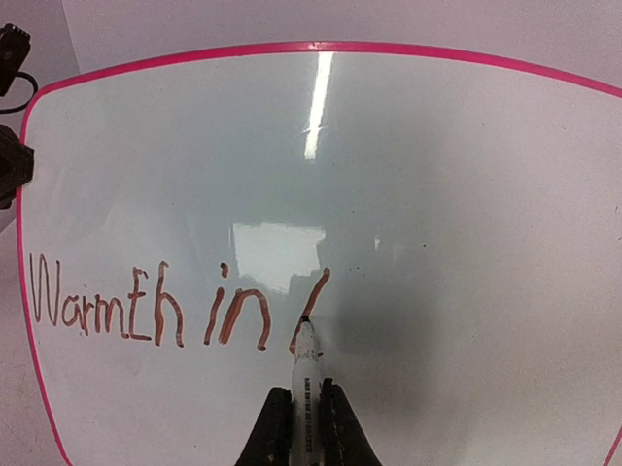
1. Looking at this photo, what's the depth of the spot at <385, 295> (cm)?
Estimated at 14.4 cm.
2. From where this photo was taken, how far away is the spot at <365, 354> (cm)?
Roughly 14.7 cm from the viewpoint.
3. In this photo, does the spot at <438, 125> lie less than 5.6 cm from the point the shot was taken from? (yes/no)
no
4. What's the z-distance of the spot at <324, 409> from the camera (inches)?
The spot at <324, 409> sits about 3.1 in away.
